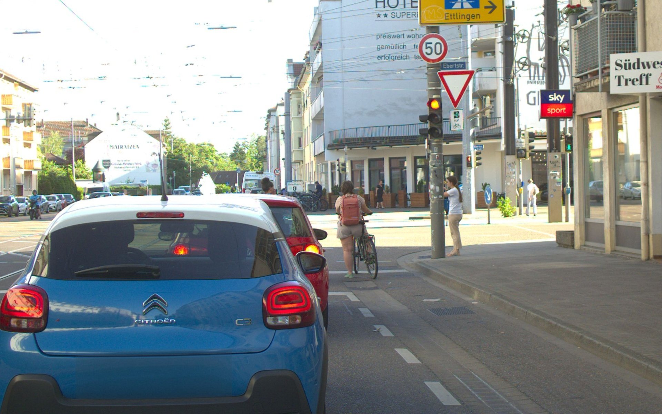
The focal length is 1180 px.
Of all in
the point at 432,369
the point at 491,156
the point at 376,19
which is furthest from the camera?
the point at 376,19

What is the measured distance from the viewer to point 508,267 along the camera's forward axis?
19.5m

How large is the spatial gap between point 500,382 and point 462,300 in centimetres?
654

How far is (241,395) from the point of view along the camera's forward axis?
5560 mm

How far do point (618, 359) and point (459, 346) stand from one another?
2114 mm

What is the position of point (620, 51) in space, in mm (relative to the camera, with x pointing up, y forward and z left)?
(2422, 19120, -4717)

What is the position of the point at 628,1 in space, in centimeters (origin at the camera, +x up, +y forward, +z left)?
(321, 1899, -482)

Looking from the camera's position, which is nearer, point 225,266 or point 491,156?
point 225,266

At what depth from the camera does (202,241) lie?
5.75 m

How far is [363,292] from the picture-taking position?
1788 cm

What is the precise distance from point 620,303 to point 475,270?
5.85 meters

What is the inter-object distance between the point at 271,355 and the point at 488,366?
4.97 meters

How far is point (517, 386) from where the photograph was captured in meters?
9.28

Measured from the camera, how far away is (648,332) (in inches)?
437

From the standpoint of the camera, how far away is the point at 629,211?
2092cm

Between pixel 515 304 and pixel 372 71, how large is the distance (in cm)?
6058

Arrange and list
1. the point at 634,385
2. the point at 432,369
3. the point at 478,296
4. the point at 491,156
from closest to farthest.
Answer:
1. the point at 634,385
2. the point at 432,369
3. the point at 478,296
4. the point at 491,156

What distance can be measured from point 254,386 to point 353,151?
68.7m

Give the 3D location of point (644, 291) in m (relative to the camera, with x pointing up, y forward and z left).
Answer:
(-1.09, 14.66, -3.92)

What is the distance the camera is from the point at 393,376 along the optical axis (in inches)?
381

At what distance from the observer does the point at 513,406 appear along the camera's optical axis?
845cm

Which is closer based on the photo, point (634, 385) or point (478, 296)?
point (634, 385)

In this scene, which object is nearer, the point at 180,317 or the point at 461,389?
the point at 180,317
